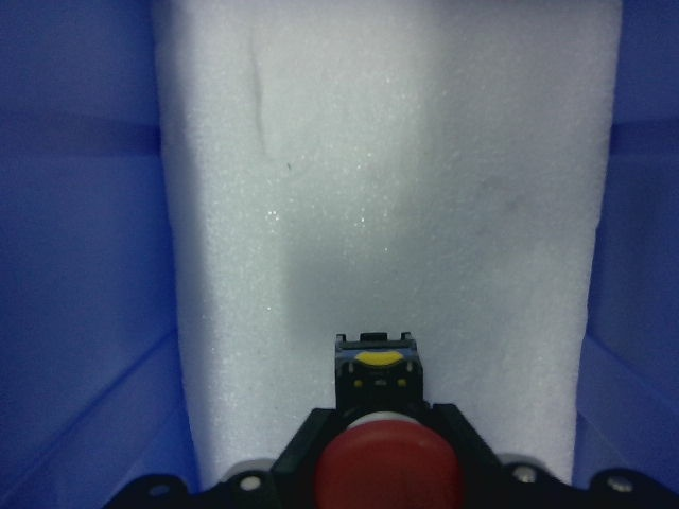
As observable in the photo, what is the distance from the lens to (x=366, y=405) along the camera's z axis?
154 mm

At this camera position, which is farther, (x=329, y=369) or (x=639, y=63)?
(x=329, y=369)

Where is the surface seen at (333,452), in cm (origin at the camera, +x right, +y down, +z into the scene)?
(-0.2, 4.9, 12.4)

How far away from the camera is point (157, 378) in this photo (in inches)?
7.52

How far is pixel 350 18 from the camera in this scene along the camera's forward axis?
18.1 centimetres

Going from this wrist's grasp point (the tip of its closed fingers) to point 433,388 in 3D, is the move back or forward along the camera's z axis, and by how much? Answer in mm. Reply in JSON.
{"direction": "forward", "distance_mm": 45}

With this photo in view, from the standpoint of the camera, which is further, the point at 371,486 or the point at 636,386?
the point at 636,386

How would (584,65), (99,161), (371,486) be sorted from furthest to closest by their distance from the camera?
1. (584,65)
2. (99,161)
3. (371,486)

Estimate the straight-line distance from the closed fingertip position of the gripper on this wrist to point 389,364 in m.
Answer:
0.023

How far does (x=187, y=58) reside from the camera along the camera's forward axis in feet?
0.606

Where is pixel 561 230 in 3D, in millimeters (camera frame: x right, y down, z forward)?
(85, -10, 191)

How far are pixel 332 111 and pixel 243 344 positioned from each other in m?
0.100

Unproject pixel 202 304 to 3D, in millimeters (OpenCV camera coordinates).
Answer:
(-57, 20, 200)

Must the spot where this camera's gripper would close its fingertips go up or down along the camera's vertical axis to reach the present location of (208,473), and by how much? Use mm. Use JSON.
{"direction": "down", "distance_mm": 38}

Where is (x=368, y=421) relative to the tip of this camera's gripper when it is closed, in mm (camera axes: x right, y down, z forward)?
(-6, -14, -31)

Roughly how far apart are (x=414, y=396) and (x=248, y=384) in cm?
8.0

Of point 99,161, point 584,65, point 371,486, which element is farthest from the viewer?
point 584,65

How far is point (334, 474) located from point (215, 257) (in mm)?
104

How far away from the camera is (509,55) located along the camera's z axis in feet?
0.594

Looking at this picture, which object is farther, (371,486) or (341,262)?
(341,262)

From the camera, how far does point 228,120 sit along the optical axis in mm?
188

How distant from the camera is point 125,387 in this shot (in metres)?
0.168

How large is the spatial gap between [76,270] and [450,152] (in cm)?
13.3

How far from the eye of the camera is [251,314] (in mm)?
201

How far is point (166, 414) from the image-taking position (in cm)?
19.9

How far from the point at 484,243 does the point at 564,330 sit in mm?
49

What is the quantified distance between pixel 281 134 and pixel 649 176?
0.129m
